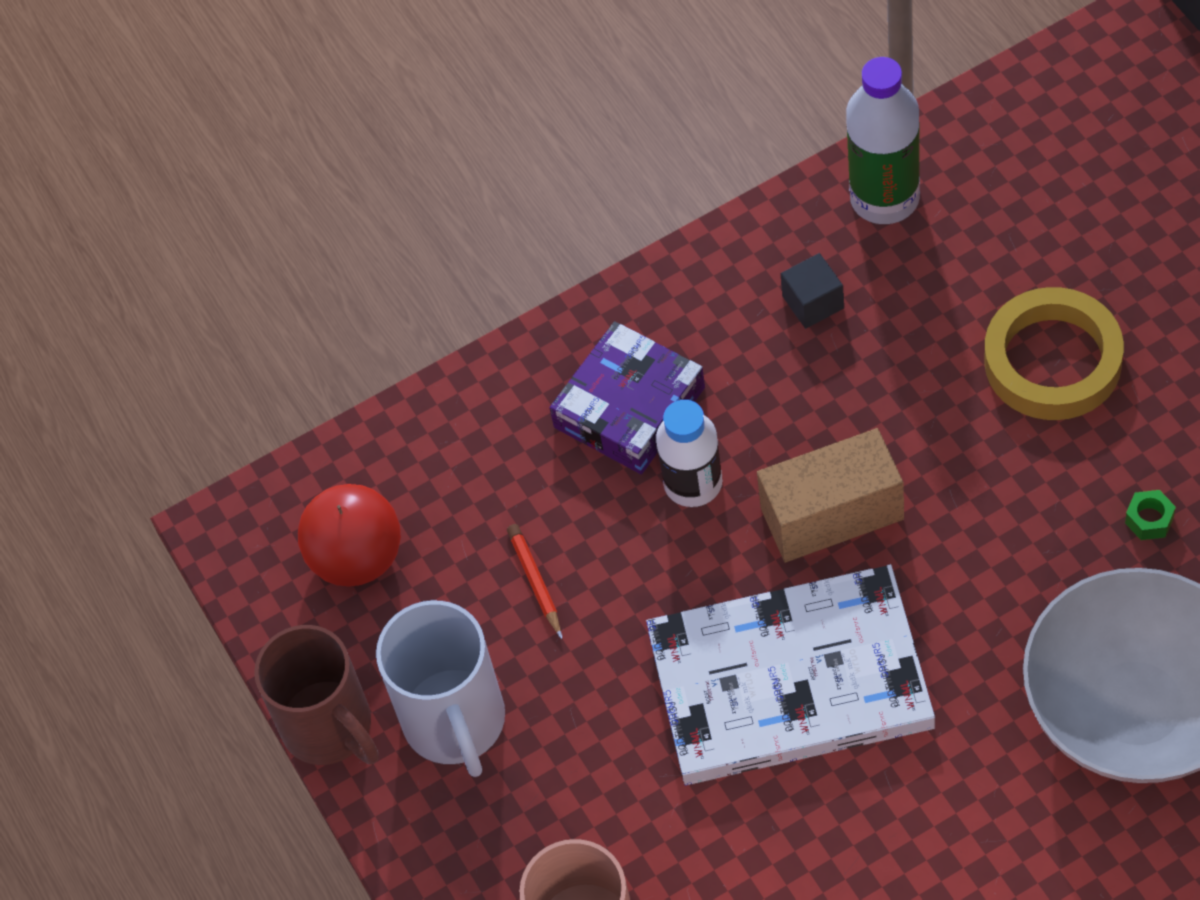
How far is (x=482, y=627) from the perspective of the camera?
88.54 inches

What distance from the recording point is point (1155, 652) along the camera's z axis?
7.145 feet

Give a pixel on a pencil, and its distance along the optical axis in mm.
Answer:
(534, 576), 2256 mm

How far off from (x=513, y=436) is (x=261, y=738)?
99.1cm

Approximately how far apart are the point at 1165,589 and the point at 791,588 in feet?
0.903

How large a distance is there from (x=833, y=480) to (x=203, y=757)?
120.9 cm

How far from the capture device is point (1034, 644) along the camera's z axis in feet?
7.025

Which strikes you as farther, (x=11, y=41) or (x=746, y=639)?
(x=11, y=41)

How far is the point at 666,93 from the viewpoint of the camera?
141.29 inches

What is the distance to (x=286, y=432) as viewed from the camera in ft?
11.172

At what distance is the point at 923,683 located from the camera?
216.8cm

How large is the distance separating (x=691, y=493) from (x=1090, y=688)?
13.21 inches

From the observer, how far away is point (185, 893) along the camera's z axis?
3.136 m

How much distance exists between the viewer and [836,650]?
2.188m

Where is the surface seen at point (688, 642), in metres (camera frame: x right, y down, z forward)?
(0.066, 0.143, 2.203)

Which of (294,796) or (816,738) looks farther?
(294,796)

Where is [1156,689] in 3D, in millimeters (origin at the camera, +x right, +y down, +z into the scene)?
(407, 175, 2165)

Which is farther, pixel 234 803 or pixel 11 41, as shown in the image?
pixel 11 41
